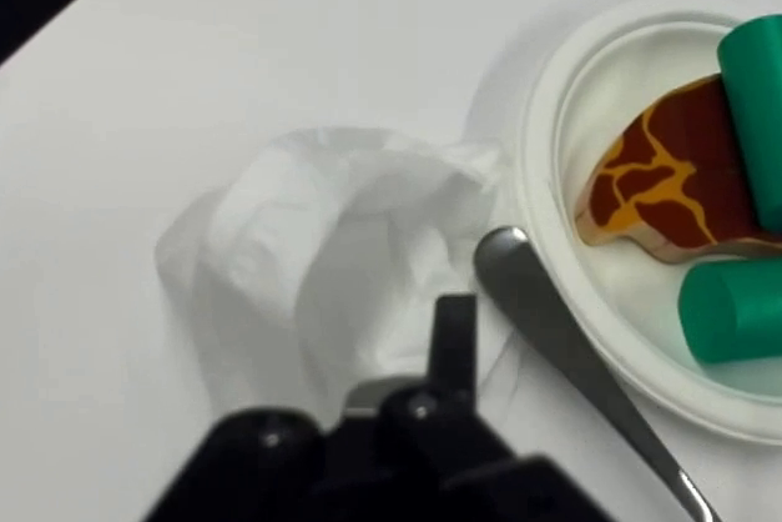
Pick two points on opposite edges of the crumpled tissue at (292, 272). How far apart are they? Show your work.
True size ≈ 7.8 cm
Edge pixels: (157, 264), (472, 283)
Size in pixels = √((472 − 157)² + (283 − 264)²) = 316 px
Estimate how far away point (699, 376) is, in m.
0.252
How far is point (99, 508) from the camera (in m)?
0.203
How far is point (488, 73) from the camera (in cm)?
28.8
